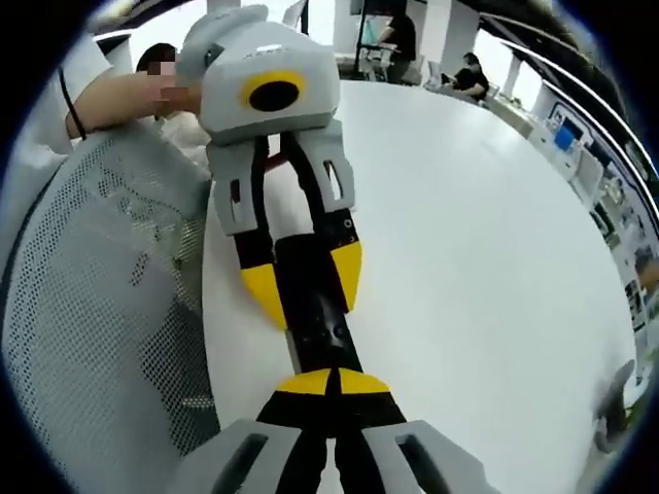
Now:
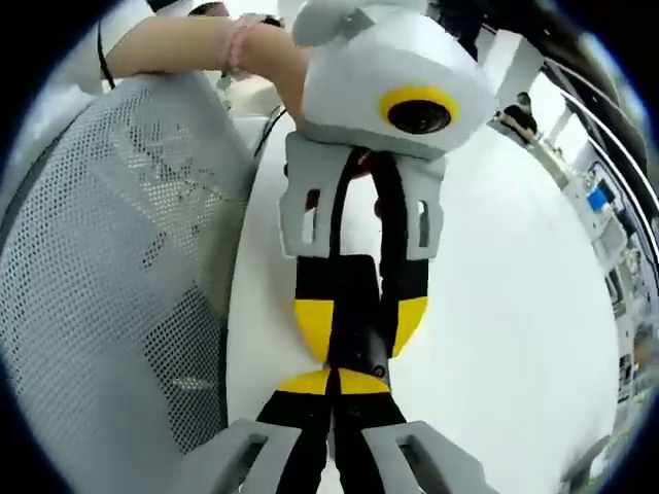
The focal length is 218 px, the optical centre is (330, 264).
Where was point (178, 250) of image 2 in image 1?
[156, 270]
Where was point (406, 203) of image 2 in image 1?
[312, 168]
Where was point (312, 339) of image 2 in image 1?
[267, 305]
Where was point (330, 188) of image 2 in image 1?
[246, 175]
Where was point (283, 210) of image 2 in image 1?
[216, 202]
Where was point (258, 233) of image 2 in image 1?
[217, 236]
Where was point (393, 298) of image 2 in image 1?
[326, 251]
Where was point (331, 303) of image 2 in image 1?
[269, 266]
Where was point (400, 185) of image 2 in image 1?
[304, 157]
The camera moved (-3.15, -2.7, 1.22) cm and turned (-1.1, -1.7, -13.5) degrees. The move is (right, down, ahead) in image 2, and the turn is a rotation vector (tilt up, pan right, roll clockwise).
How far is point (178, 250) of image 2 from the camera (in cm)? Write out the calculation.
Match in image 1: (156, 270)
Lens distortion: too large to triangulate
Depth ≈ 17.1 cm
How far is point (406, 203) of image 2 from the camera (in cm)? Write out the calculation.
Match in image 1: (312, 168)
Lens distortion: too large to triangulate
Depth ≈ 10.8 cm
